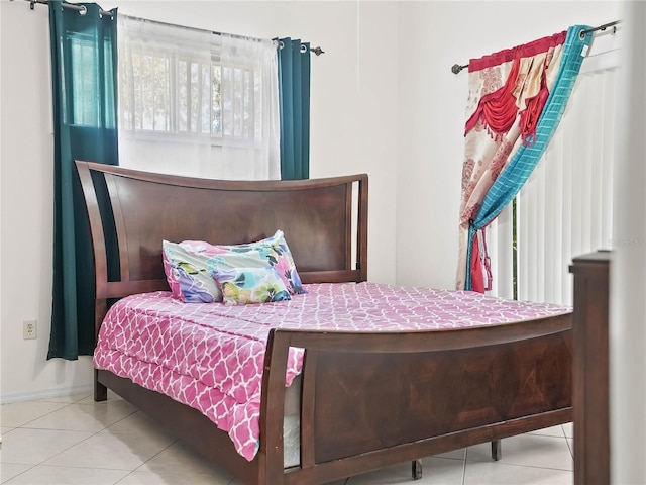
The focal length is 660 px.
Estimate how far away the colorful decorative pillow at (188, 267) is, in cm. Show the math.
Edge pixels: (163, 240), (220, 301)
Real span ≈ 41.7 cm
Span in the image = sqrt((220 - 163)^2 + (301 - 240)^2) = 83 px
Distance from the camera = focal length * real span / span in the image = 660 * 41.7 / 83 = 331.6 cm
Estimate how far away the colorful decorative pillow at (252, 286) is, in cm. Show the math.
Edge pixels: (218, 287), (284, 282)
Real span ≈ 32.1 cm
Span in the image = sqrt((284 - 218)^2 + (287 - 282)^2) = 66 px
Distance from the camera = focal length * real span / span in the image = 660 * 32.1 / 66 = 321.0 cm
